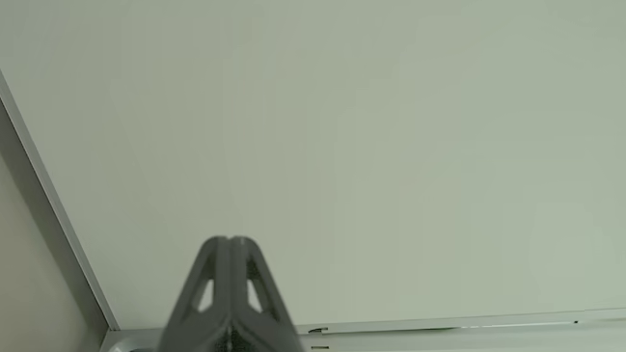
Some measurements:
**Determine the distance from the spot at (356,110) to the spot at (212,148). Report lengths in cm. Leave out the unit.**
20.5

**If you measured straight from the spot at (517,29) to the spot at (170,37) with a ruler, what would you get (cm)? Leave out the unit.**
41.2

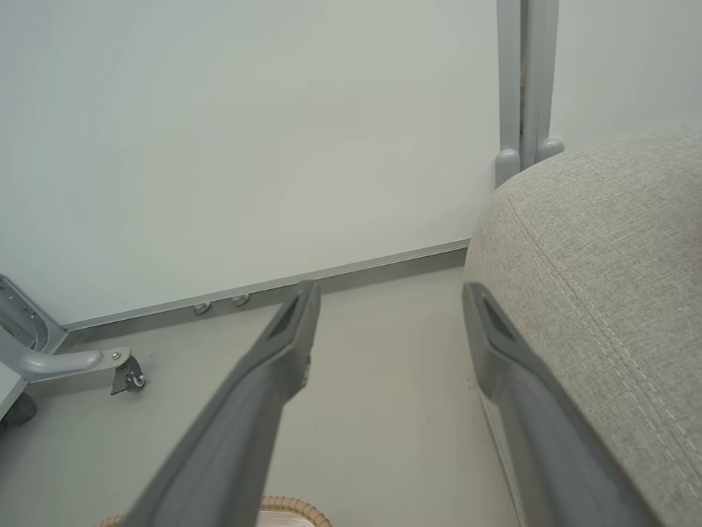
**Determine the distance from the seat at pixel (641,293) to the spot at (497,463). Report lengths in cm. Leave out the unit.**
34.3

**If you measured straight from the spot at (242,150) to the spot at (537,167) with a ruler, what would you get (cm)? Leave out the unit.**
42.3

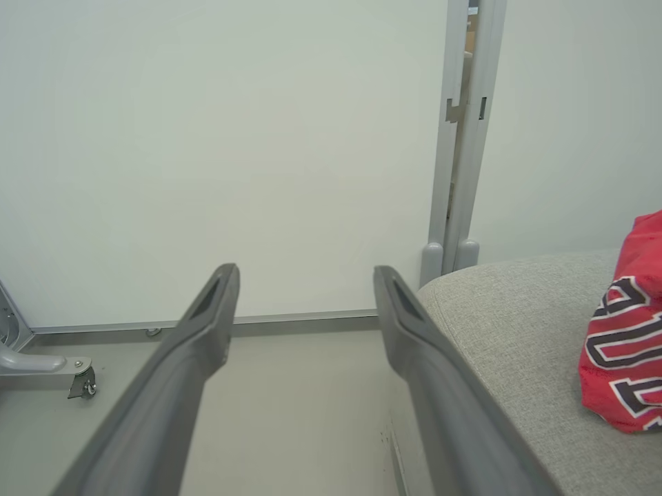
**Determine the distance from the panel post at pixel (475,138) to the spot at (499,44). Report lengths in cm. Leave out the unit.**
14.2

**If you measured straight from the spot at (222,195) to the spot at (283,85) with a ruler, what would you get (cm)? Leave out the unit.**
22.2

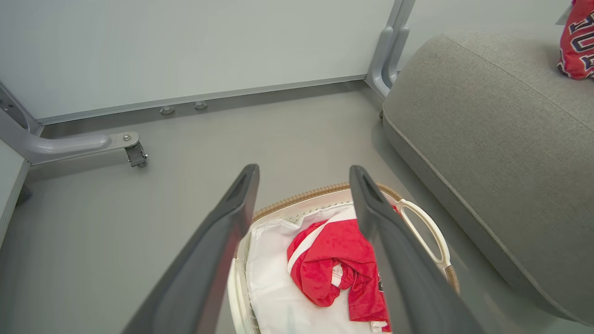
**Determine the distance from the spot at (294,136) to the red clothing at pixel (334,260). Report lengths in cm. Leave out the unit.**
37.7

**If you measured straight from the spot at (339,213) to the spot at (241,75) with a ruler, what would you get (cm)? Leave out the unit.**
44.7

